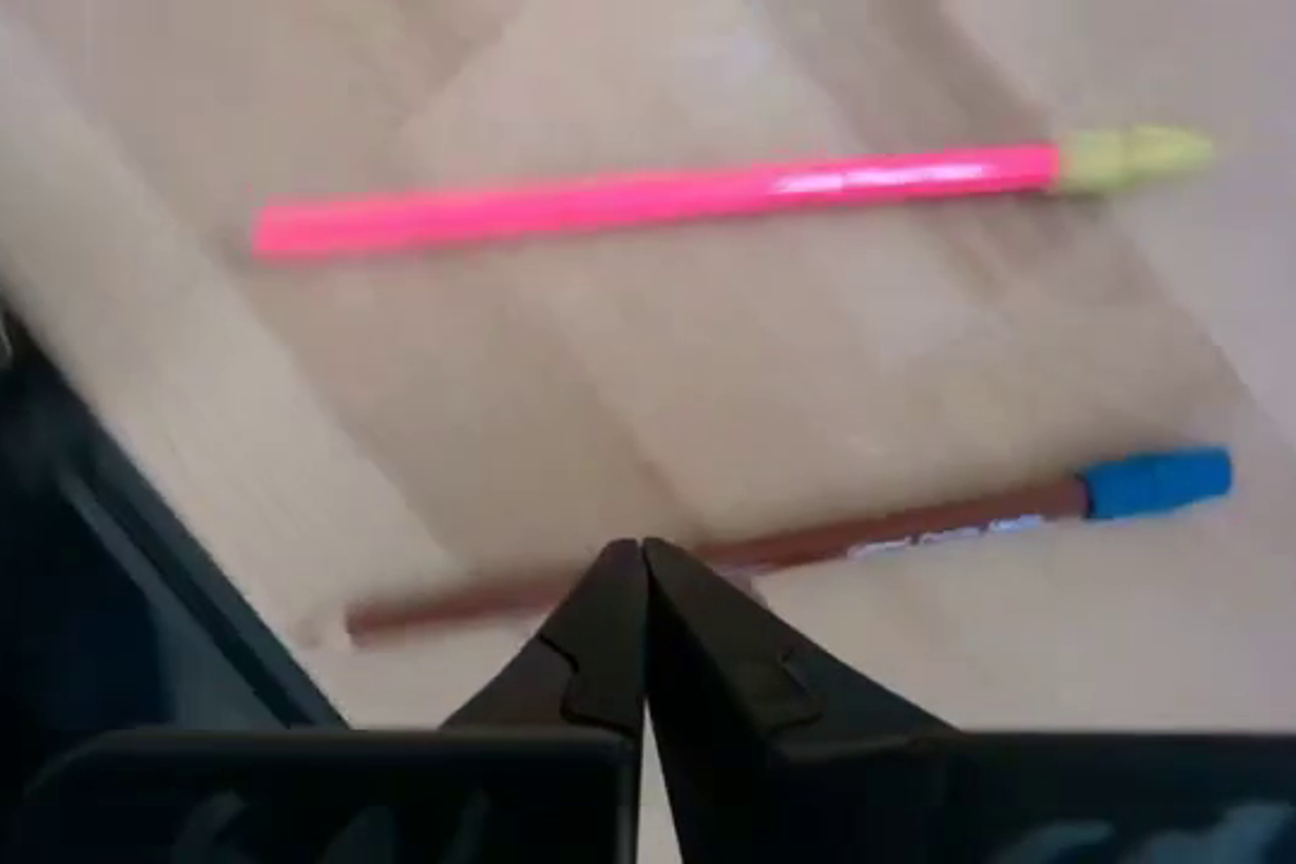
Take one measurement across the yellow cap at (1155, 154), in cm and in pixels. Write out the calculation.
Actual size: about 2.5 cm
Opposite edges: (1061, 165), (1212, 149)
Size in the image = sqrt((1212 - 1061)^2 + (165 - 149)^2) = 152 px
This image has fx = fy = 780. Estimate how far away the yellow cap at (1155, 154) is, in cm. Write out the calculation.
Depth = focal length * actual size / size in the image = 780 * 2.5 / 152 = 12.8 cm
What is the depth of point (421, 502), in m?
0.165
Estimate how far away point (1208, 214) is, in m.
0.136
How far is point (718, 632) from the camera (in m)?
0.075
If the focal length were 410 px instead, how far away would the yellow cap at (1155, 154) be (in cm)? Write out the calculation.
Depth = focal length * actual size / size in the image = 410 * 2.5 / 152 = 6.7 cm
